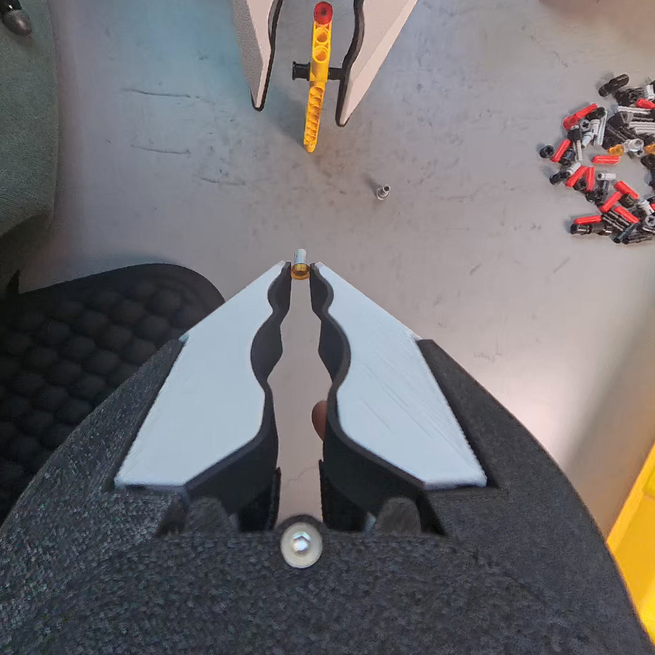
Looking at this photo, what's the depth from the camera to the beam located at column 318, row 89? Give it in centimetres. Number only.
17.1
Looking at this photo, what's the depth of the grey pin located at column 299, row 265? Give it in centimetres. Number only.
14.5
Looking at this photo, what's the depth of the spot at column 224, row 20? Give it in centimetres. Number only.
22.8
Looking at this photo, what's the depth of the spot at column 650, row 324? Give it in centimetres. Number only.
26.5
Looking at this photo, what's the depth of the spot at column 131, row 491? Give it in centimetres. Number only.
6.2
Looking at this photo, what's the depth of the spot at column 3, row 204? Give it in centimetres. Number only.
17.8
